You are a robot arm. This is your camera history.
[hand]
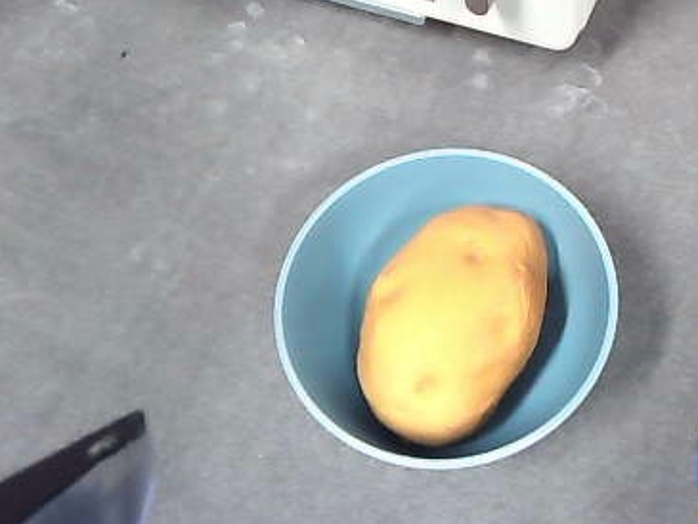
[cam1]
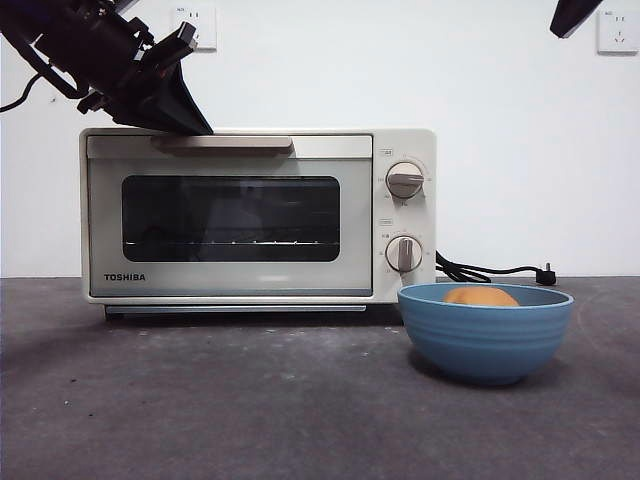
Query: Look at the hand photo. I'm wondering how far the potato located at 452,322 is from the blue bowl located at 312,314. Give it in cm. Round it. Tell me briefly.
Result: About 6 cm.
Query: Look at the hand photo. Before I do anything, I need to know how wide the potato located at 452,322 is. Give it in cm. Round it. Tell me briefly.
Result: Close to 6 cm.
